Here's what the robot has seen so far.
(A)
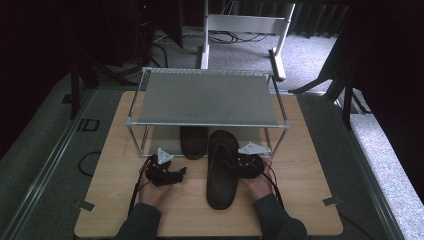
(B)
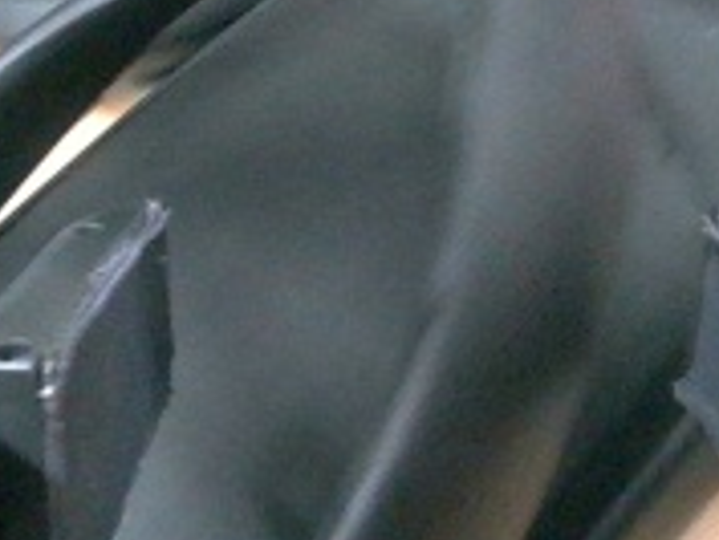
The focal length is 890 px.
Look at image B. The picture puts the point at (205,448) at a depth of 14 cm.
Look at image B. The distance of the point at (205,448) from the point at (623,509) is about 6 cm.
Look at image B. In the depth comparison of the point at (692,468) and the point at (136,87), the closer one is the point at (692,468).
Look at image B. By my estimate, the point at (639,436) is 13 cm from the camera.
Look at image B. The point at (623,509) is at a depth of 12 cm.
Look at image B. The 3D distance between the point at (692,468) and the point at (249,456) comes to 7 cm.
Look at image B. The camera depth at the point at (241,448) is 14 cm.
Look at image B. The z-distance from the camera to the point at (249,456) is 14 cm.
